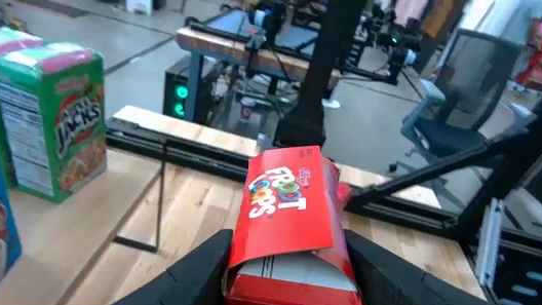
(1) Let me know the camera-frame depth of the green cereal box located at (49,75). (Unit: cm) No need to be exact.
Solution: 24 centimetres
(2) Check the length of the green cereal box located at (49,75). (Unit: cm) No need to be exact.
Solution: 13 centimetres
